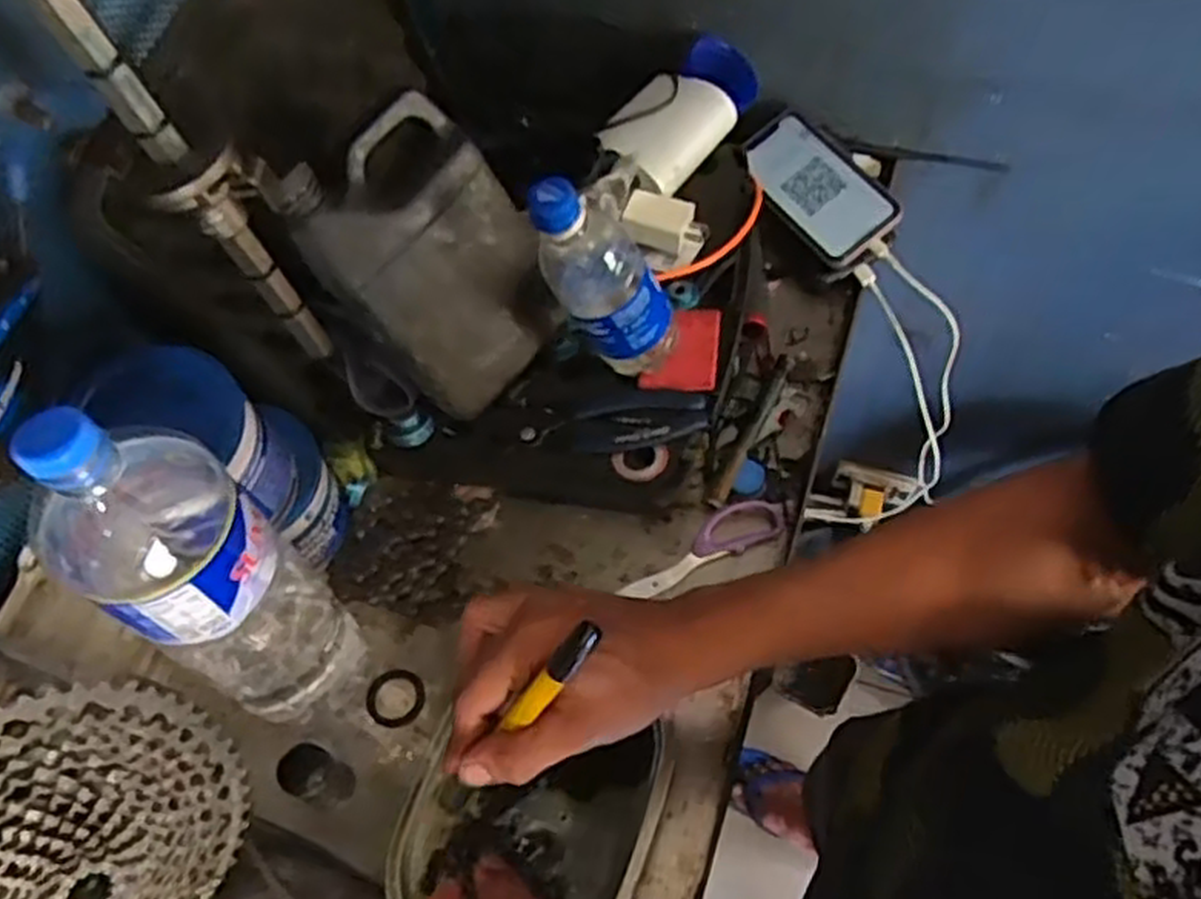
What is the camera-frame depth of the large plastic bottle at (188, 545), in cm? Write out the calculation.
Edge pixels: (10, 437), (361, 673)
Real size across the line of sight ~ 23.7 cm
Apparent size = sqrt((361 - 10)**2 + (673 - 437)**2) = 423 px
Focal length ~ 900 px
Depth = focal length * real size / apparent size = 900 * 23.7 / 423 = 50.4 cm
